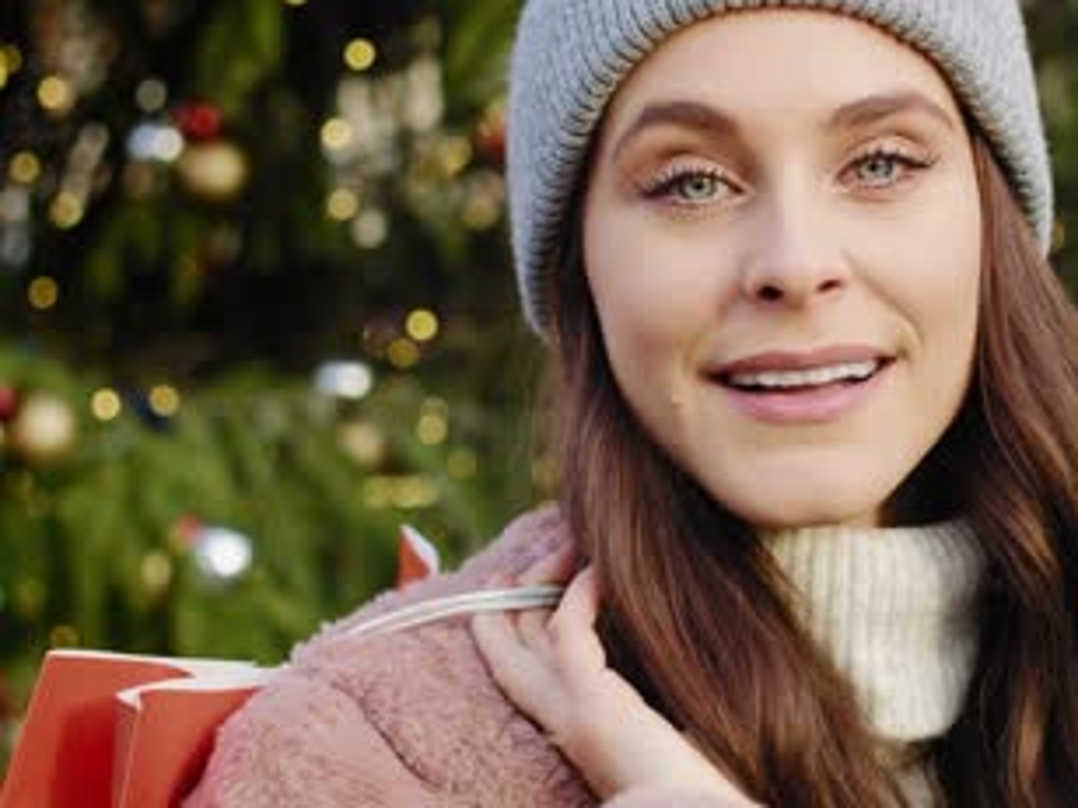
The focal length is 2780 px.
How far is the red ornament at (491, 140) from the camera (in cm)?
382.8
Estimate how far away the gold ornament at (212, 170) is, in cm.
369.5
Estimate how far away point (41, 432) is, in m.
3.193
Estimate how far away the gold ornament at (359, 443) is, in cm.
356.2
